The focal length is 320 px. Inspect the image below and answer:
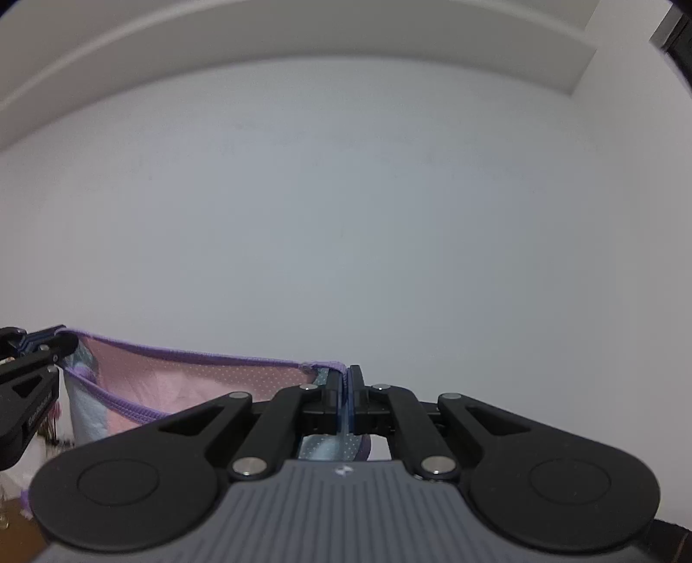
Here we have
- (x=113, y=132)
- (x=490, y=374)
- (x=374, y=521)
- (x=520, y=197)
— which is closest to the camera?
(x=374, y=521)

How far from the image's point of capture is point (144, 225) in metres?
0.831

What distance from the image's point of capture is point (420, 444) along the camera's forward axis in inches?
2.45

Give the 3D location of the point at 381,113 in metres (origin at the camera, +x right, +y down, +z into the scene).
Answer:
(0.109, -0.553, 0.886)

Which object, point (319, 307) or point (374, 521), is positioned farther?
point (319, 307)

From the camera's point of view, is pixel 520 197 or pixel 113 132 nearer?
pixel 520 197

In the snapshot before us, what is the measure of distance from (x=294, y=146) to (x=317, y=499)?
956 millimetres

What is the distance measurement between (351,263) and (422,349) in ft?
0.882

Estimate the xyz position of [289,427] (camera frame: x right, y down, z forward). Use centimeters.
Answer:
(-1.3, 3.2, 7.1)

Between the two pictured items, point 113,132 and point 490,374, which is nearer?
point 490,374

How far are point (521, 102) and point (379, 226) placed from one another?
0.766m

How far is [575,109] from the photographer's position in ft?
2.940

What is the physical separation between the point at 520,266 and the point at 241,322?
73.8 centimetres

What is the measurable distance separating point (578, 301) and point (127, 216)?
1.394 metres

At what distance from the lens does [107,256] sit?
0.815 metres

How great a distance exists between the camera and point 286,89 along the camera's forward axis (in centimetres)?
92.3

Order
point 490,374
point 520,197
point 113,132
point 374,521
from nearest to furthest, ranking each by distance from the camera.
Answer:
1. point 374,521
2. point 490,374
3. point 520,197
4. point 113,132

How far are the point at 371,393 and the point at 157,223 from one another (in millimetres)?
958

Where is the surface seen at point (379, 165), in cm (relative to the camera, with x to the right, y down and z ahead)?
(9.5, -35.4, 84.7)

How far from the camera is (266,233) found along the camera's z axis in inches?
32.00

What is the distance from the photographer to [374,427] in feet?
0.296

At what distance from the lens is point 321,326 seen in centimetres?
75.7

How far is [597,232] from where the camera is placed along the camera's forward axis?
0.788m
